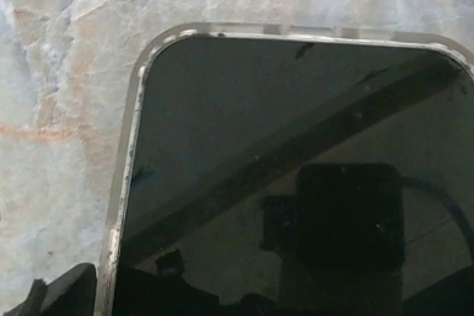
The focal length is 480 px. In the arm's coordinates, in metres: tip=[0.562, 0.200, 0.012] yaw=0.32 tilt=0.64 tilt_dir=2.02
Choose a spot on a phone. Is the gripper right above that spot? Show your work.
Phone: pixel (297, 256)
Spot straight below the gripper: (294, 285)
Offset right in the picture ≈ 0.001 m
Offset up in the picture ≈ 0.006 m
Picture right, in the arm's axes = (cos(yaw), sin(yaw)) = (cos(0.32), sin(0.32)) = (0.949, 0.315)
Picture up, in the arm's axes = (-sin(yaw), cos(yaw)) = (-0.315, 0.949)
Move = offset right × picture right + offset up × picture up = 0.001 × (0.949, 0.315) + 0.006 × (-0.315, 0.949) = (-0.001, 0.006) m
Target = tip + move = (0.562, 0.200) + (-0.001, 0.006) = (0.561, 0.206) m
Distance to move = √((-0.001)² + 0.006²) = 0.006 m
Lined up (within 0.02 m)? 0.006 < 0.02, so yes
